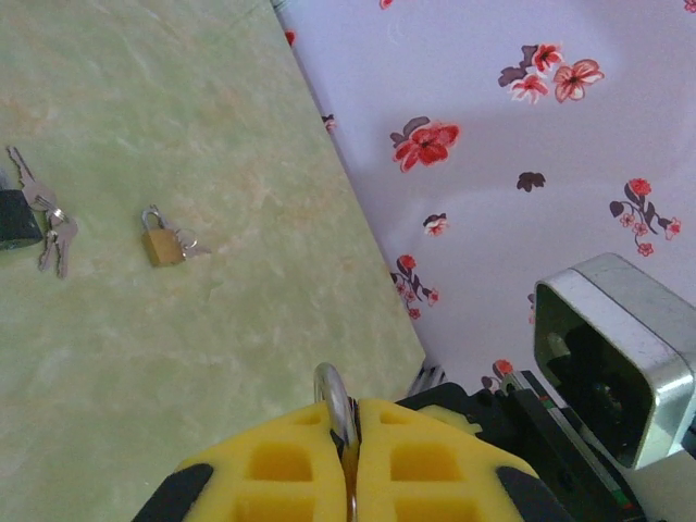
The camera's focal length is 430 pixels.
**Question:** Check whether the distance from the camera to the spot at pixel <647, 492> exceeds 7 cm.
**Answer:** Yes

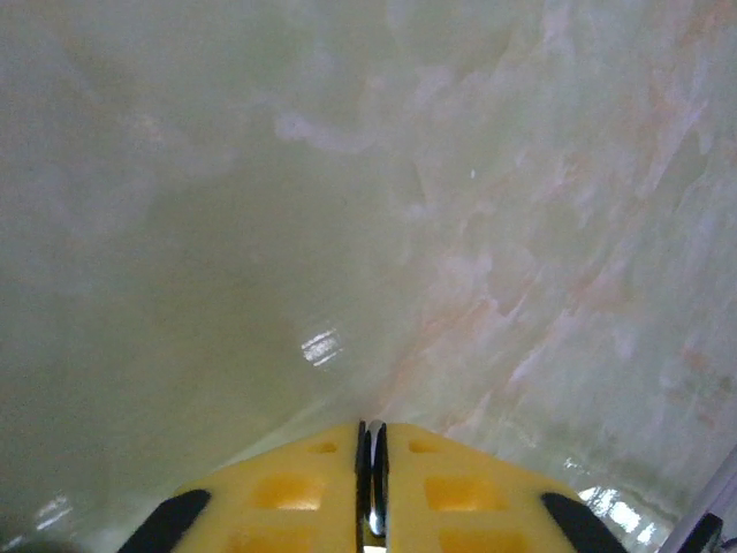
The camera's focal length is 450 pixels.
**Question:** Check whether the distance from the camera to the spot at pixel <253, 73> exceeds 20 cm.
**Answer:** No

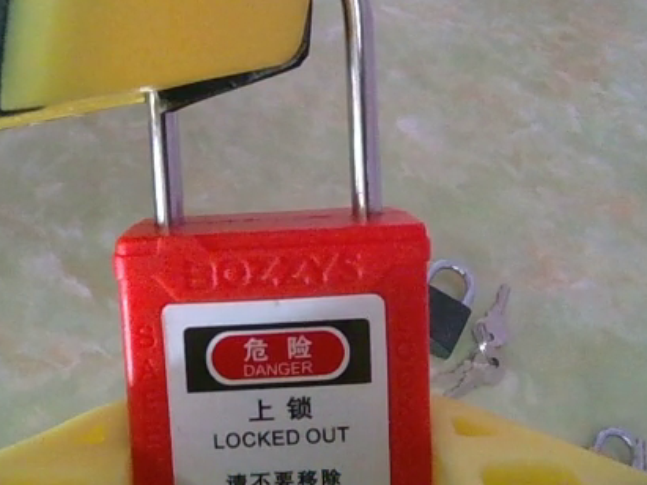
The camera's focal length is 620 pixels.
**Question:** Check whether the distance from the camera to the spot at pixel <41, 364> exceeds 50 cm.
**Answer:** No

